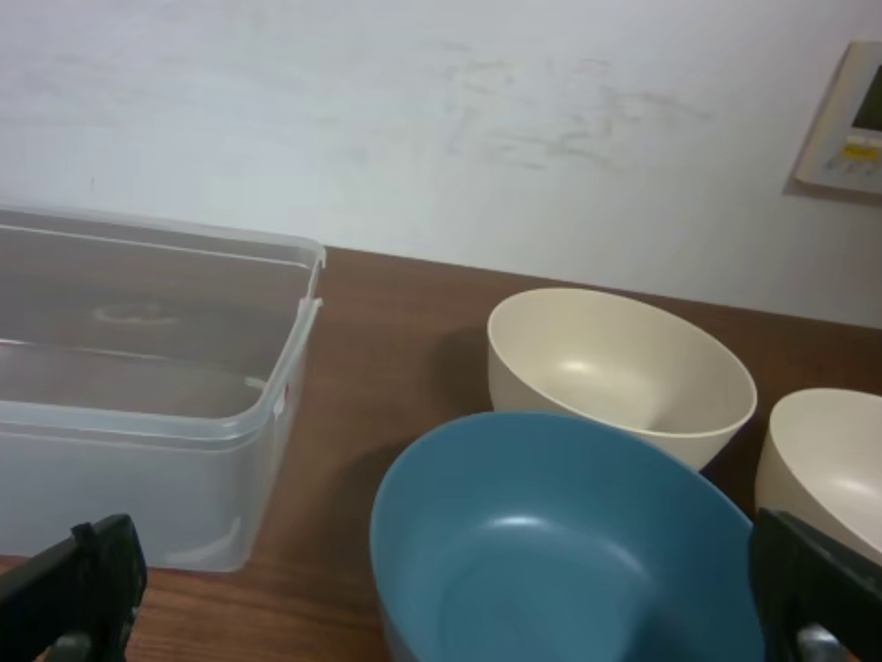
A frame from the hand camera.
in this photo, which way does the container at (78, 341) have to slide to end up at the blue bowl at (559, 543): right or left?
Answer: Right.
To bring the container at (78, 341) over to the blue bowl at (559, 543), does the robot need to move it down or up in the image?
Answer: Down.
